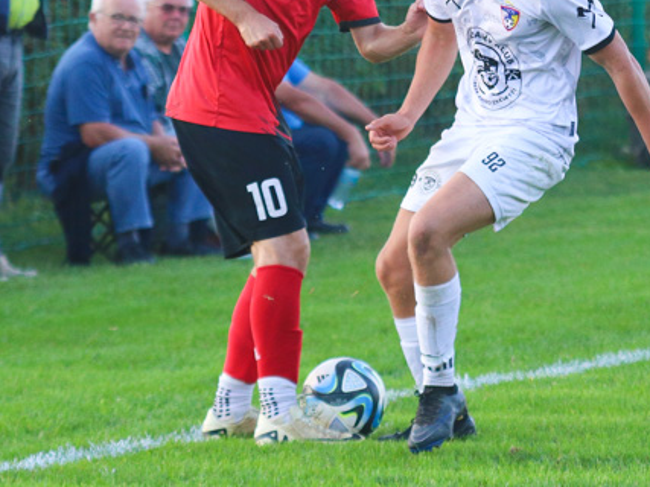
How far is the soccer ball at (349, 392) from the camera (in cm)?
1005.5
